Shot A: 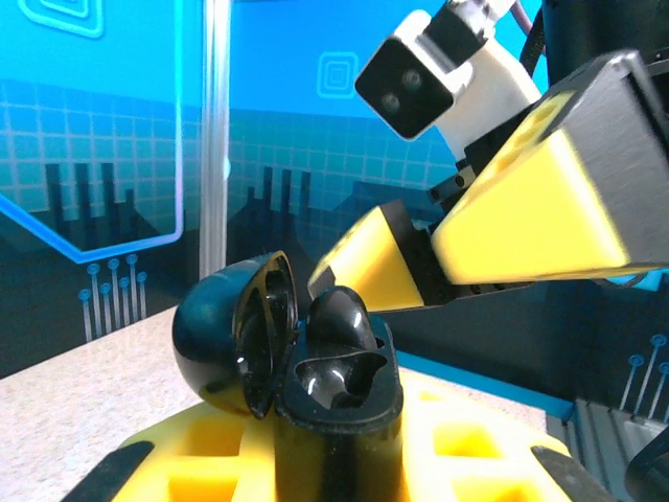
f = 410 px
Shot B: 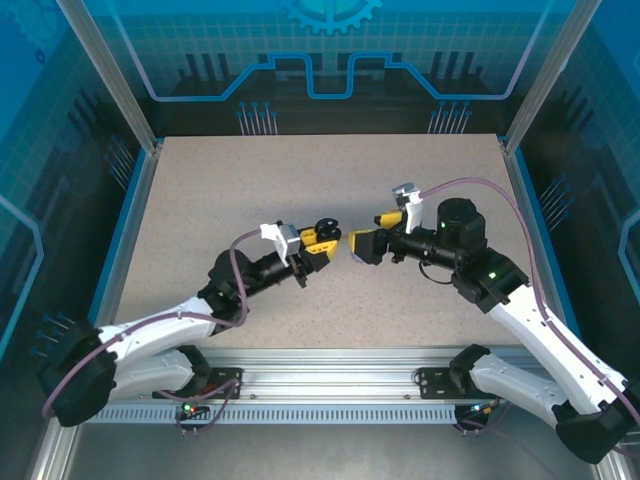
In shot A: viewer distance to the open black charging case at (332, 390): 7.3 centimeters
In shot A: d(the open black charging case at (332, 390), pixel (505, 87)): 15.5 centimeters
